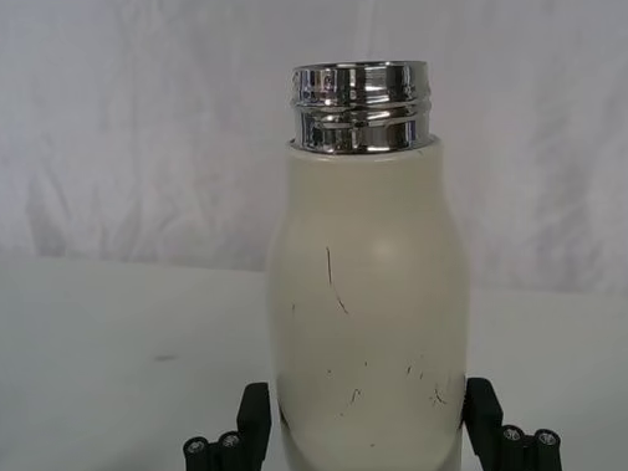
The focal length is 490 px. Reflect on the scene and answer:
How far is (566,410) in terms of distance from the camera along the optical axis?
0.31 meters

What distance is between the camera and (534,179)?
0.49 m

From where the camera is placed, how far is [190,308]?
0.47 m

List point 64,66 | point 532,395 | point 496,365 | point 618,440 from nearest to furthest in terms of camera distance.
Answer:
point 618,440 < point 532,395 < point 496,365 < point 64,66

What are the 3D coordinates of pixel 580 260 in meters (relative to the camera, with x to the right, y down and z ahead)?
(0.287, 0.027, 0.507)

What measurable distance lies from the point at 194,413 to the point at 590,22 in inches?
18.54

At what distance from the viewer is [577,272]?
0.51 m

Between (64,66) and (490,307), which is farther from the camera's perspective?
(64,66)

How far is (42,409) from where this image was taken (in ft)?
1.16

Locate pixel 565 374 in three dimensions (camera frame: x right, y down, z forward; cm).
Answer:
(18.5, 10.3, 34.6)

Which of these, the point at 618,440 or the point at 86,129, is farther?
the point at 86,129

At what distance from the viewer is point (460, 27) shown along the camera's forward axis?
0.46 m

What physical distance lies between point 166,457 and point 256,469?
178mm

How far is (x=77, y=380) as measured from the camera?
380mm

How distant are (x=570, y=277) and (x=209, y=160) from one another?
16.85 inches

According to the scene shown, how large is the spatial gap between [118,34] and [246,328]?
364mm

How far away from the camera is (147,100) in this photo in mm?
574

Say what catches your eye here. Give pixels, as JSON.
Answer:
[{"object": "thermos", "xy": [368, 343]}]
